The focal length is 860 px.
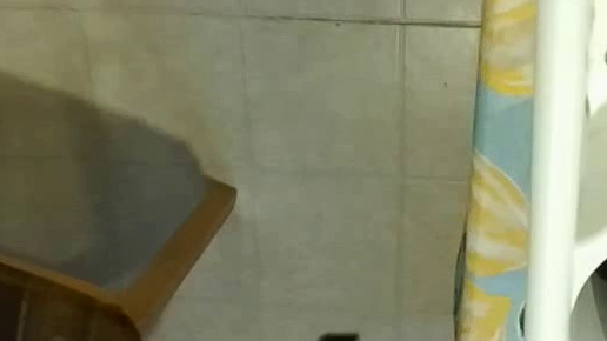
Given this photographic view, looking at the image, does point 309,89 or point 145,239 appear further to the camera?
point 145,239

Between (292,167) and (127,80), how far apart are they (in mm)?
265

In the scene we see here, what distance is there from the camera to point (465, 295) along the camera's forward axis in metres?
0.504

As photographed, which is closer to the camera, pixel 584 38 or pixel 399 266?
pixel 584 38

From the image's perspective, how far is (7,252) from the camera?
1471 mm

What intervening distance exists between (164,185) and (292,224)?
0.203 metres

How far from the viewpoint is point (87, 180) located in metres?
1.396

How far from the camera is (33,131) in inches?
54.50

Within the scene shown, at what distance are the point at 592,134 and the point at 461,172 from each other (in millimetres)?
823

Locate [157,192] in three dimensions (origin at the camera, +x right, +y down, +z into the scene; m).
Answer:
(-0.220, 0.036, 1.376)

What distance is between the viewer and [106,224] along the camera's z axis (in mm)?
1416

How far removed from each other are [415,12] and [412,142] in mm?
185

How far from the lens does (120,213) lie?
4.606 feet

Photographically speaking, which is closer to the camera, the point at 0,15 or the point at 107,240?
the point at 0,15

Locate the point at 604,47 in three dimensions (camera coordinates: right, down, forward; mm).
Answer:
(146, -60, 410)

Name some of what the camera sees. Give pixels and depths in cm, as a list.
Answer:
- plate rack [566, 39]: 31.1 cm

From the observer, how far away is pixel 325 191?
1.308 metres

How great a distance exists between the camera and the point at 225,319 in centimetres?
142.9
